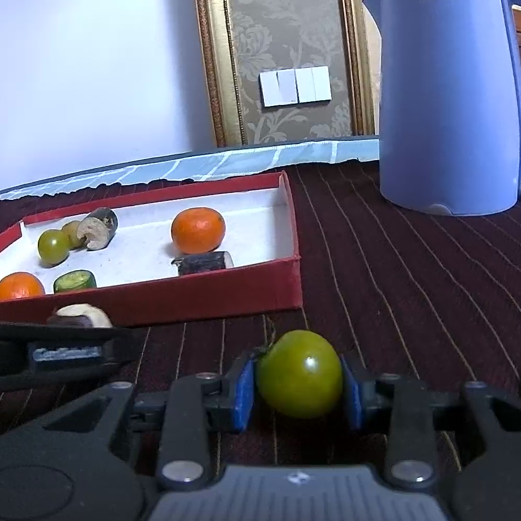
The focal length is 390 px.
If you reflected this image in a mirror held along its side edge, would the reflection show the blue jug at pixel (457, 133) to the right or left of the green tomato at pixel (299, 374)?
left
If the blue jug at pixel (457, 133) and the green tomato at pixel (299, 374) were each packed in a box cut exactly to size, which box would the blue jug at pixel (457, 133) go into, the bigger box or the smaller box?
the bigger box
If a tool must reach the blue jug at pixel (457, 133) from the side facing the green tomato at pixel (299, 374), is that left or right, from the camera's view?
left
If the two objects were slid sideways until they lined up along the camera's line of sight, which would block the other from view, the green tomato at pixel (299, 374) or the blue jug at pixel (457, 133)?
the green tomato
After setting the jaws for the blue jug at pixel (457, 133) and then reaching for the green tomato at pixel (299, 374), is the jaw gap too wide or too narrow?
too wide
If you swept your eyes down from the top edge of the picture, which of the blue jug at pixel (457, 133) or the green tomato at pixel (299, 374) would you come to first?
the blue jug
